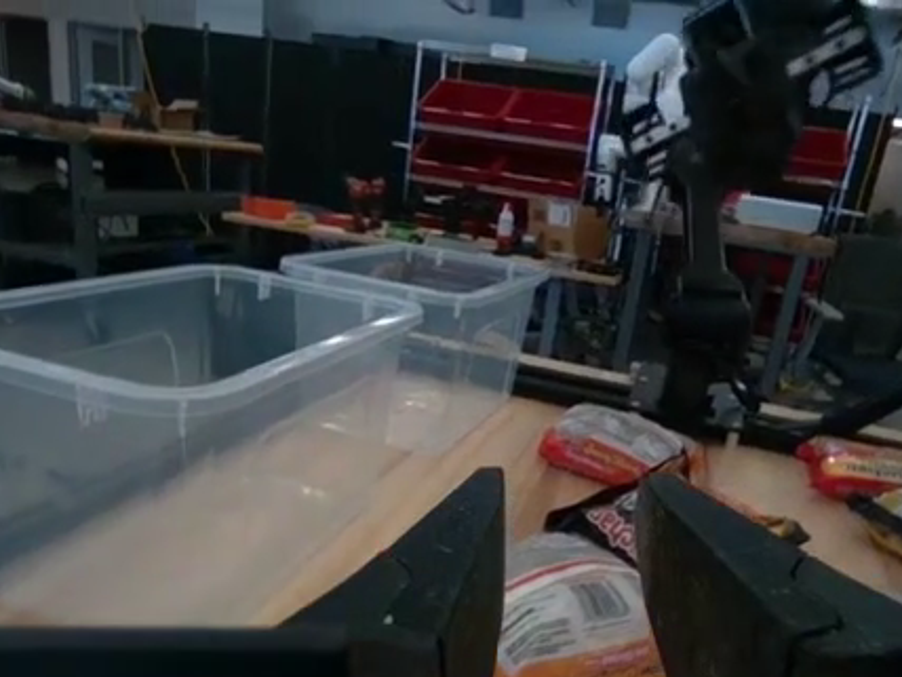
the orange-yellow Maruchan beef packet at (578, 654) separation from fingertips (cm)	24.3
